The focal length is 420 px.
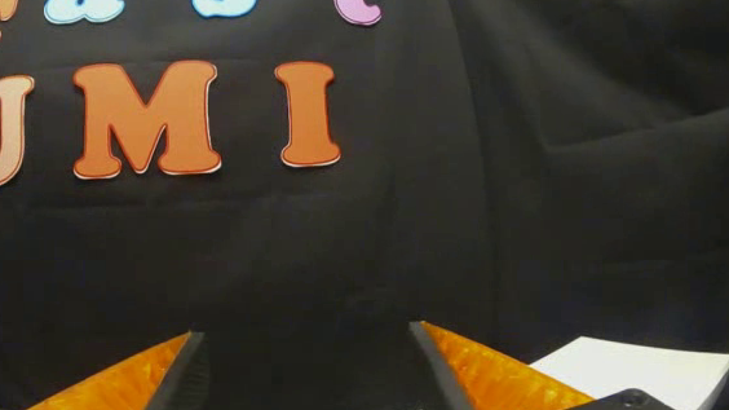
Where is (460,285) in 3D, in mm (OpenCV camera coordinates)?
(338, 321, 1428)

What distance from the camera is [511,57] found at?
1336 mm

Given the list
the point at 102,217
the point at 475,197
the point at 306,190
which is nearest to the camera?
the point at 102,217

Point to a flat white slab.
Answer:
(653, 373)

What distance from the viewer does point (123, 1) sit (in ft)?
2.977

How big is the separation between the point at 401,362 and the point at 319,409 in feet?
1.062

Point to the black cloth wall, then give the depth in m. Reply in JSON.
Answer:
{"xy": [525, 109], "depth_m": 1.349}

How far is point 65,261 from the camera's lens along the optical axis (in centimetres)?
91.3

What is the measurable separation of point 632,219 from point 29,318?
1769 mm

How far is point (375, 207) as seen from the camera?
50.23 inches

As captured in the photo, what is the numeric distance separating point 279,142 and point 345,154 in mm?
202

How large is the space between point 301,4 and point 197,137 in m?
0.578

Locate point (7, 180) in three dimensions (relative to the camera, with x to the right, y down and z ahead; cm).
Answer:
(-92.7, -4.6, 82.0)

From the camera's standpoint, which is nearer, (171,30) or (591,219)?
(171,30)

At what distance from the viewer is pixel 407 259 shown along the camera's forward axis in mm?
1334

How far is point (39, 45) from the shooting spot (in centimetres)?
81.2

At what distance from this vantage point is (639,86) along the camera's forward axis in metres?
1.003

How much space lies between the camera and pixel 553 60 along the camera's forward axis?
4.002 ft

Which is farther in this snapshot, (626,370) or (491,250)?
(491,250)
